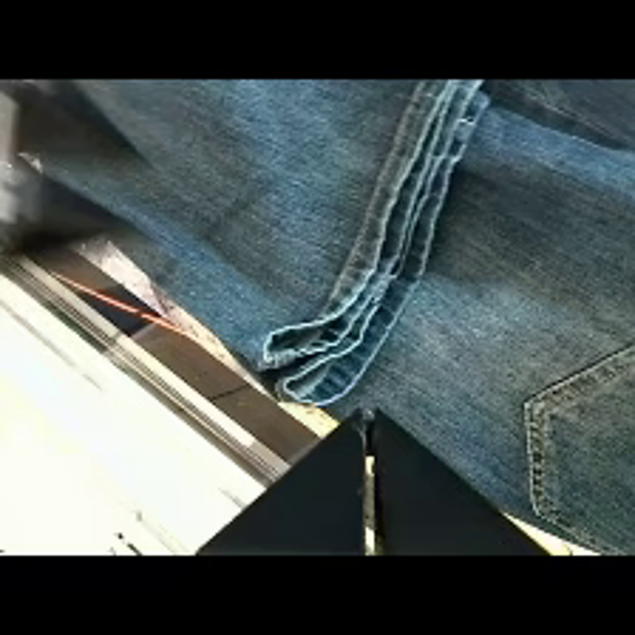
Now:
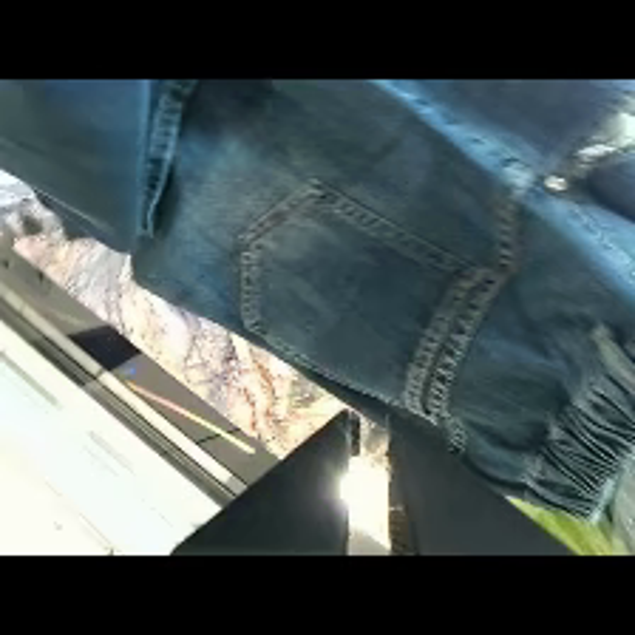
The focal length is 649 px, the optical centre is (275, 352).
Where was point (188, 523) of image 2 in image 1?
[212, 489]
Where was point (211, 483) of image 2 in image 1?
[232, 449]
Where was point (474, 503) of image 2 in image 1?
on the gripper
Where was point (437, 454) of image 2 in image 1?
on the gripper
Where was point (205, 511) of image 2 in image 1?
[228, 478]
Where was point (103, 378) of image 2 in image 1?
[121, 341]
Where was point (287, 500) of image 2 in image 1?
on the gripper
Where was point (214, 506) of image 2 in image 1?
[237, 472]
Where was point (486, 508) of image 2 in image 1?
on the gripper
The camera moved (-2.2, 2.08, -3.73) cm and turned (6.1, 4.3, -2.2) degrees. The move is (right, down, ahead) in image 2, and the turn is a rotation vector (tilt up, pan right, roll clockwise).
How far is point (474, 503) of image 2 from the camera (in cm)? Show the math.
Same point in image 1: it moves with the camera, so can't triangulate
Depth ≈ 11.2 cm
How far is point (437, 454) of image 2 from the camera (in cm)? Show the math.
Same point in image 1: it moves with the camera, so can't triangulate
Depth ≈ 13.1 cm
